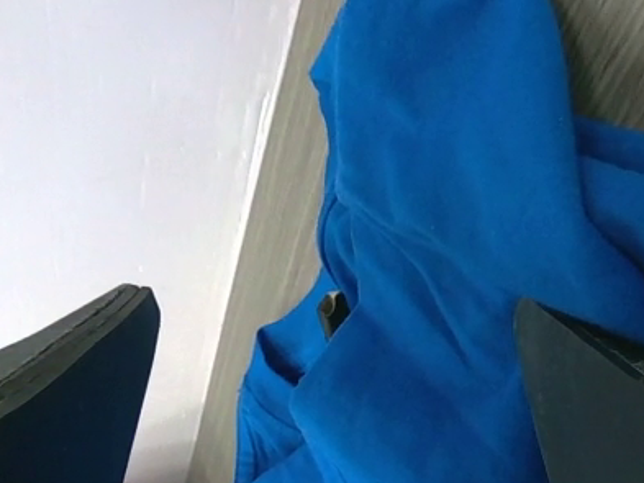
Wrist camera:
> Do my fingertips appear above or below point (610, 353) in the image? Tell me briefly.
The fingertips appear above point (610, 353) in the image.
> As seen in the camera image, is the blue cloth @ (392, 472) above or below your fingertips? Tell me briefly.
In the camera image, the blue cloth @ (392, 472) is below the fingertips.
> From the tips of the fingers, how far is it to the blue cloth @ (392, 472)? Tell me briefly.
4.1 cm from the fingertips.
